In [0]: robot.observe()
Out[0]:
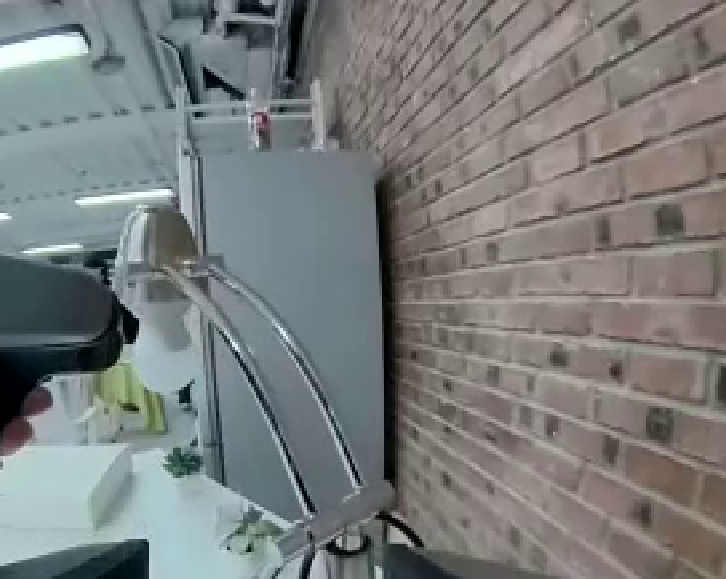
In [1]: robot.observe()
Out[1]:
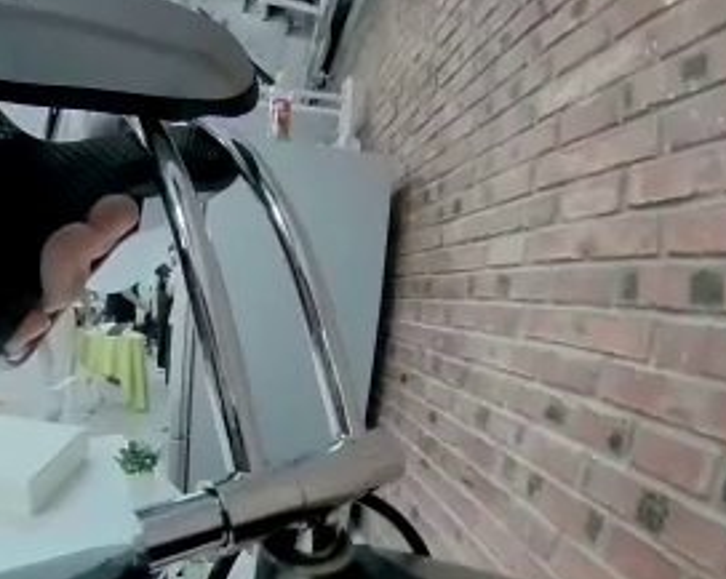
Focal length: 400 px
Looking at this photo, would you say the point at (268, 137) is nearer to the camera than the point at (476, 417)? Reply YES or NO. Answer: NO
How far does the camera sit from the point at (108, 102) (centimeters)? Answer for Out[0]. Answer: 286.8
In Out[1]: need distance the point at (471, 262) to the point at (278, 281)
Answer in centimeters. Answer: 47.5
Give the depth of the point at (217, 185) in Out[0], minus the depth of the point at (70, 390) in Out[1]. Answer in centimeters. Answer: -63.5
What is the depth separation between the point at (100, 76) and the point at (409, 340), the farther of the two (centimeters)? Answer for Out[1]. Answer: 99.5
